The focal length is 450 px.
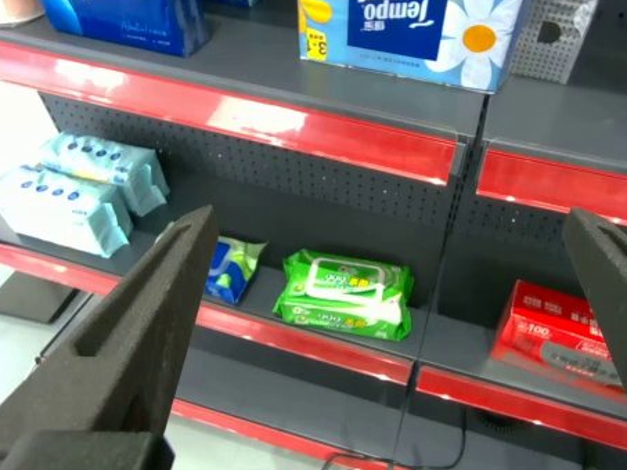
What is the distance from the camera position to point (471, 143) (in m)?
0.37

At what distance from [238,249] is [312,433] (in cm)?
43.9

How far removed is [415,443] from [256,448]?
36.7 cm

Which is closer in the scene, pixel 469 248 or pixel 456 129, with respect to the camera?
pixel 456 129

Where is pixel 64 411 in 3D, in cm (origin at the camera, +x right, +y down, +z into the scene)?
(-3.8, 2.7, 7.3)

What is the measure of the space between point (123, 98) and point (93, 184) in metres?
0.35

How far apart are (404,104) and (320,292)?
1.089ft

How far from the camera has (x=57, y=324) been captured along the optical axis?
1200 mm

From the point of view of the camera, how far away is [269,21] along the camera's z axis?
1.689 feet

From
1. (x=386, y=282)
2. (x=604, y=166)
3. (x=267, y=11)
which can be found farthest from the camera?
(x=386, y=282)

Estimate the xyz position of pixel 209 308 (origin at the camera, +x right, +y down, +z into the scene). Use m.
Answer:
(-0.153, 0.111, 0.697)

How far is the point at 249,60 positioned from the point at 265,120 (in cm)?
7.9

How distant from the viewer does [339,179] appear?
2.399 ft

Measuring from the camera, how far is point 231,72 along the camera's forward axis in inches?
16.79

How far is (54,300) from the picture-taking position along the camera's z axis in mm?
1222

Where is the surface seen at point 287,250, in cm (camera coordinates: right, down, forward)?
(-4.1, 2.7, 74.8)

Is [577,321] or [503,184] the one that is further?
[577,321]

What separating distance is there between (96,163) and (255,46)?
0.42 meters

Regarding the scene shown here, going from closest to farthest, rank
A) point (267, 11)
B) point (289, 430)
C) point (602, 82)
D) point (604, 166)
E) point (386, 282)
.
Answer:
point (604, 166)
point (602, 82)
point (267, 11)
point (386, 282)
point (289, 430)

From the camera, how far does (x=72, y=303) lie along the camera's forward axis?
124.2 cm

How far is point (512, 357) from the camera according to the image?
2.081ft

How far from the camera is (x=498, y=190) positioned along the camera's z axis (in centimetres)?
37.2

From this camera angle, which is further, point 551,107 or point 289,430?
point 289,430
